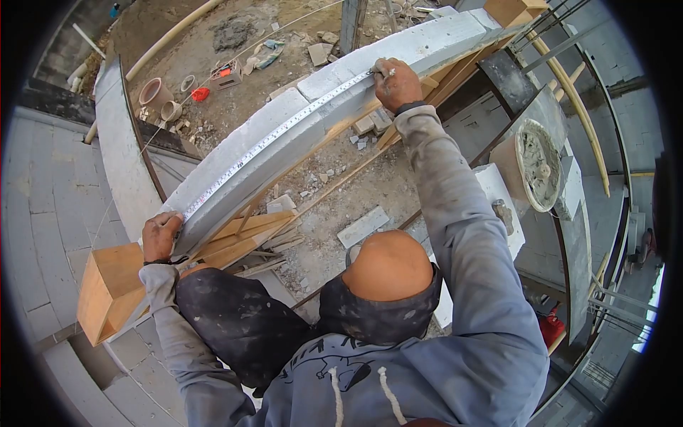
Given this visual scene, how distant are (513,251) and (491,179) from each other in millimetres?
252

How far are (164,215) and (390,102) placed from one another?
45.1cm

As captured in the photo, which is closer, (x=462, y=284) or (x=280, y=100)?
(x=462, y=284)

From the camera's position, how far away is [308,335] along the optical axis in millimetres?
403

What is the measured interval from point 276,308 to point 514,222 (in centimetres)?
71.4

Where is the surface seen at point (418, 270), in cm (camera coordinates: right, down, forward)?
(9.5, 7.2, 23.3)

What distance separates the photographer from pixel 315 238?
103.40 inches

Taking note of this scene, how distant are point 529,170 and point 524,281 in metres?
2.779

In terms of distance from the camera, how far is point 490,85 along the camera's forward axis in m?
0.739

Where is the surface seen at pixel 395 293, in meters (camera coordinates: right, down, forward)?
(0.065, 0.094, 0.222)

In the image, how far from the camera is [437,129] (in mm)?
299

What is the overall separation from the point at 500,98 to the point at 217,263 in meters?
1.928

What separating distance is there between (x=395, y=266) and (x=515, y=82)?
46.81 inches

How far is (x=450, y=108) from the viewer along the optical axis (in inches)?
69.83

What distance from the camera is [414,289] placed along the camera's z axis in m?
0.226

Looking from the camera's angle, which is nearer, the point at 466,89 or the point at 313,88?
the point at 313,88

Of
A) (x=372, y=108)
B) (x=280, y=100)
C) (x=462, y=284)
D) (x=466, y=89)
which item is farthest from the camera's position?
(x=466, y=89)

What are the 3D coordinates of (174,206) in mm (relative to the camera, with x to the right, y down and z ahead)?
(-331, -3, 361)

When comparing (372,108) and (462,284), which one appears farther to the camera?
(372,108)

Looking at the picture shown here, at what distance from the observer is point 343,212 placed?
2.598m

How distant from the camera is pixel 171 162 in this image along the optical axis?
177.1 cm

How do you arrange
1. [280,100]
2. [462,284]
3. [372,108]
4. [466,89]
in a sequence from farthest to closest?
1. [466,89]
2. [372,108]
3. [280,100]
4. [462,284]

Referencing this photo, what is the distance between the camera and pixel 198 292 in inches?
10.15
